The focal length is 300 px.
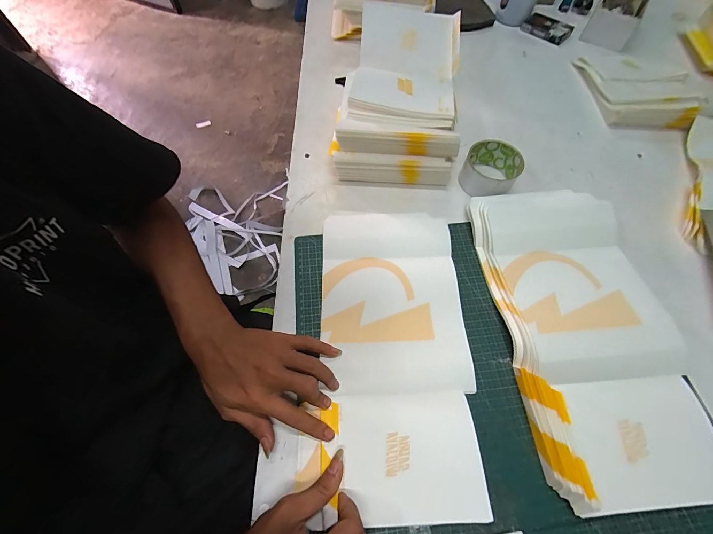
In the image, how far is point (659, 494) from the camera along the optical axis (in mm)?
293

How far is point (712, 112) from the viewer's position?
1.766ft

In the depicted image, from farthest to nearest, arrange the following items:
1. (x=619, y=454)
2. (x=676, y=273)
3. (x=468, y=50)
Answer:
(x=468, y=50) > (x=676, y=273) > (x=619, y=454)

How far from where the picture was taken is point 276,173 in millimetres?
1431

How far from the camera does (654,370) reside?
33.7 cm

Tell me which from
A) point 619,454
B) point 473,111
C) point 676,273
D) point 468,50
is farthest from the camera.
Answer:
point 468,50

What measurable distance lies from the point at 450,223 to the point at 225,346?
33.8 centimetres

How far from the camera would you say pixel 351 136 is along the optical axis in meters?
0.428

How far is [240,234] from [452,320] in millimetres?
1060

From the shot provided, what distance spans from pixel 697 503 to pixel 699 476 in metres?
0.025

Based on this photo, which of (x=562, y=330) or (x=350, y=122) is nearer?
(x=562, y=330)

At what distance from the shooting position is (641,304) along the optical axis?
1.222 feet

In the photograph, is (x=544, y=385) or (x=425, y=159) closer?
(x=544, y=385)

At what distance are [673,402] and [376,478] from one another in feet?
1.078

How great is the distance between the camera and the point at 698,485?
0.973 feet

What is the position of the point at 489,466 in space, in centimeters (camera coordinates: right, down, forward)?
(13.7, 20.5, 31.1)

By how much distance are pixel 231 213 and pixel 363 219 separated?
101.4cm

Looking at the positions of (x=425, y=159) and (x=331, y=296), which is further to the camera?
(x=425, y=159)

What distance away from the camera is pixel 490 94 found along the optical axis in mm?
609

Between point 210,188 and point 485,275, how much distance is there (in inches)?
52.46

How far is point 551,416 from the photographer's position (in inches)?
12.18

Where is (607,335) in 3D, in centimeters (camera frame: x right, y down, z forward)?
(28.6, 7.8, 34.6)

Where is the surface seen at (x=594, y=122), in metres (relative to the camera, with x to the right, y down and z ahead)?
(0.443, -0.270, 0.565)
